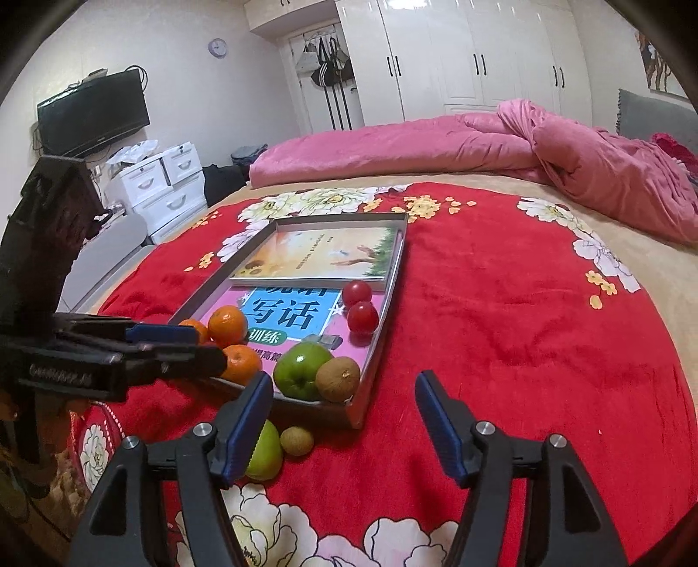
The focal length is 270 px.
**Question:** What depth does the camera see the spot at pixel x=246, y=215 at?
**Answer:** 54.3 centimetres

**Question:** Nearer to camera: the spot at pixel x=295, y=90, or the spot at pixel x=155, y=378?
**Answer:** The spot at pixel x=155, y=378

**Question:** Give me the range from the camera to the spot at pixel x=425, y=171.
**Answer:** 64.6 centimetres

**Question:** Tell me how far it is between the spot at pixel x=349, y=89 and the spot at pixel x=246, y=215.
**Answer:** 305.4 centimetres

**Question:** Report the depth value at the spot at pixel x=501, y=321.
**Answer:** 20.8 centimetres

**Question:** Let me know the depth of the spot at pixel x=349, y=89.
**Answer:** 244.1 centimetres

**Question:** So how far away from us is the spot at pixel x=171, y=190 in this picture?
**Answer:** 120.9 centimetres

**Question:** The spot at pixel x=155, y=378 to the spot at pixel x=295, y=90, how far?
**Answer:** 373.4 centimetres

